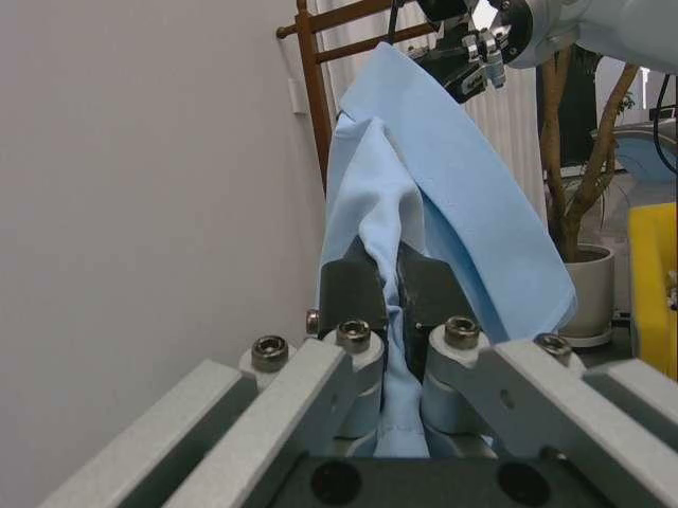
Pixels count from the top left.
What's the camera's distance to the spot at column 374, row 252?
about 0.159 metres
